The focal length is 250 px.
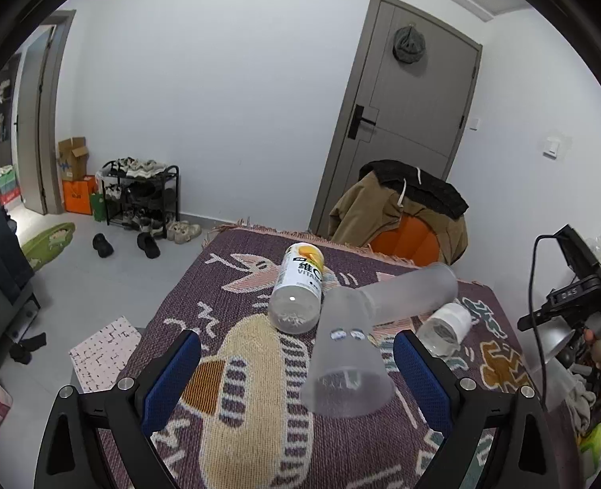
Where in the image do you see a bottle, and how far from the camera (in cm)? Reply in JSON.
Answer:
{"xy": [297, 292], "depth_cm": 27.7}

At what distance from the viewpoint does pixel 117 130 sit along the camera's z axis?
1385 millimetres

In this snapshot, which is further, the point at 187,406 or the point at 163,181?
the point at 163,181

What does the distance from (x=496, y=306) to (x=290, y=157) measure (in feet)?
4.694

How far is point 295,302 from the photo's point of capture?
0.895 ft

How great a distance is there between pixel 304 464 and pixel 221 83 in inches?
69.67

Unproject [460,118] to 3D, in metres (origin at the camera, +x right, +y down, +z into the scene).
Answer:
(1.141, -0.923, 1.311)

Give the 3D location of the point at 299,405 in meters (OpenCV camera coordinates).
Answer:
(0.000, 0.162, 0.210)

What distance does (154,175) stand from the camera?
55.18 inches

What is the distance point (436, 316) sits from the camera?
0.950ft

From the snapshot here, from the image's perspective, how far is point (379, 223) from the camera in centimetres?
100.5

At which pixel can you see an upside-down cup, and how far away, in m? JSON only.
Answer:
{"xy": [345, 367], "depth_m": 0.175}

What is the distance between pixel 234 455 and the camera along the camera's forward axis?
14.8 centimetres

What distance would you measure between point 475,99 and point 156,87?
7.370ft

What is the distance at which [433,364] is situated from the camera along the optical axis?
0.253 ft

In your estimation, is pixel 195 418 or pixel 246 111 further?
pixel 246 111

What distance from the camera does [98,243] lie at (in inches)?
48.94

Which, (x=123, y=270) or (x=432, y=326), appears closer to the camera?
(x=432, y=326)

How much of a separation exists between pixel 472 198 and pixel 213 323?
157.8cm
